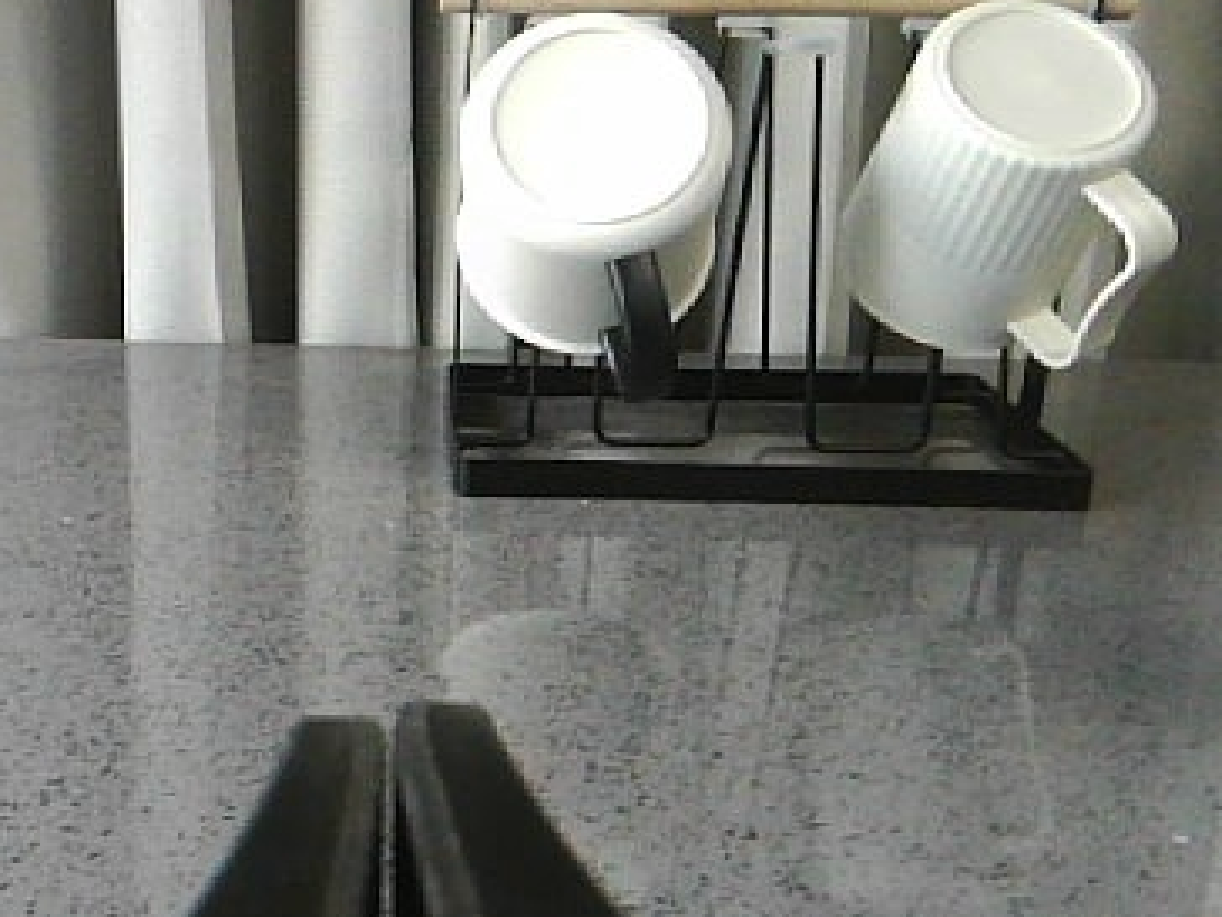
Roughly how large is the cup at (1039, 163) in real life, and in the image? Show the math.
Physical size ≈ 11.6 cm
Opposite edges: (949, 352), (1104, 31)
Size in pixels = √((1104 - 949)² + (352 - 31)²) = 356 px
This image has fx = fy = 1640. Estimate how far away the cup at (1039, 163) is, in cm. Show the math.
Depth = focal length · physical size / size in pixels = 1640 · 11.6 / 356 = 53.4 cm
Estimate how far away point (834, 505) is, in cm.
57.4
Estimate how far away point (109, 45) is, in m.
0.776
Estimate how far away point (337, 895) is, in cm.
8.8
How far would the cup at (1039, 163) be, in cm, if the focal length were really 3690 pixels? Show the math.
Depth = focal length · physical size / size in pixels = 3690 · 11.6 / 356 = 120.2 cm
